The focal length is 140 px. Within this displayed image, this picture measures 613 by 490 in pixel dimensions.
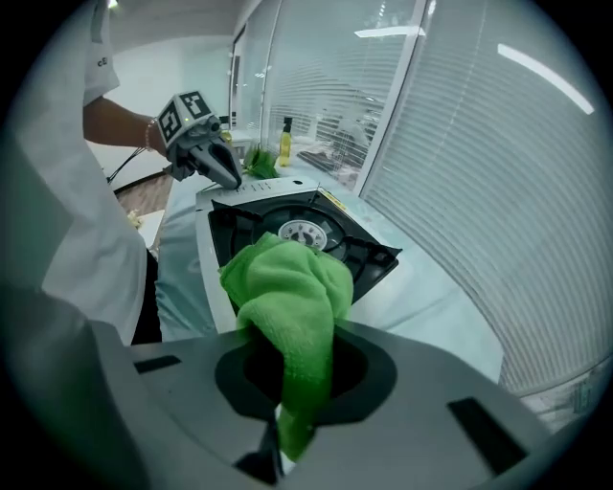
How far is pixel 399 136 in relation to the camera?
333 millimetres

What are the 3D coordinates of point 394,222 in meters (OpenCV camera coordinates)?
(0.294, -0.080, 0.456)

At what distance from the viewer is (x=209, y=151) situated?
198 millimetres

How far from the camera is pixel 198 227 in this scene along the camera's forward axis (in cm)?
17.5

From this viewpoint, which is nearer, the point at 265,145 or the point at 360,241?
the point at 360,241

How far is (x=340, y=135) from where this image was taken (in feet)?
1.63

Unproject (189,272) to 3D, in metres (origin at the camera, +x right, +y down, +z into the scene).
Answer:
(-0.205, 0.046, 0.205)

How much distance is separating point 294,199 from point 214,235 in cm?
15.0

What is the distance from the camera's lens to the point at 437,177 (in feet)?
0.97

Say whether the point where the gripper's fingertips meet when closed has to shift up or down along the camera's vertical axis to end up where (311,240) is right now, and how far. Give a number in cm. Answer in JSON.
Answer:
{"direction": "up", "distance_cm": 6.0}

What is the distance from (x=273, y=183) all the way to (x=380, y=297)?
28.2 centimetres

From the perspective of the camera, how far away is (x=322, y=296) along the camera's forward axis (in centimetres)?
8.9

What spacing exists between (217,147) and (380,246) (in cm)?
32.8

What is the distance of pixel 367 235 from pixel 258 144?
0.48m

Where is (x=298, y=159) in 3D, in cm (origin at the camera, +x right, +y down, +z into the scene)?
(-5.7, -46.3, 70.8)

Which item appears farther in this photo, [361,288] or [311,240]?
[311,240]

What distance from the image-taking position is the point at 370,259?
18.8 centimetres

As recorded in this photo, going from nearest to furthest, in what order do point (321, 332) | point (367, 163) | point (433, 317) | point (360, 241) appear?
1. point (321, 332)
2. point (360, 241)
3. point (433, 317)
4. point (367, 163)

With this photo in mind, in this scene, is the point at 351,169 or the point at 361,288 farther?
the point at 351,169

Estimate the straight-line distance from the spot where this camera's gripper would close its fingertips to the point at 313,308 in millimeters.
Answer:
32

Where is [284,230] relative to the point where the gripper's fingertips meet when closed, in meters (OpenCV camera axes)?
(-0.027, -0.075, 0.093)

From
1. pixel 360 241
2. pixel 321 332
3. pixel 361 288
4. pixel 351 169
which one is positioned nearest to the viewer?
pixel 321 332

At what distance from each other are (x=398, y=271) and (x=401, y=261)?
0.072 ft

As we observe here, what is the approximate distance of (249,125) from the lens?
121.1 centimetres

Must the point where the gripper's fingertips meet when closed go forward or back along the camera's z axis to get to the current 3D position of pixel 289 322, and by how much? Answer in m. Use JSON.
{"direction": "back", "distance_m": 0.035}

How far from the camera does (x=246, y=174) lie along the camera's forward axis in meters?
0.48

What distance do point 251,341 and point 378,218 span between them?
1.522 ft
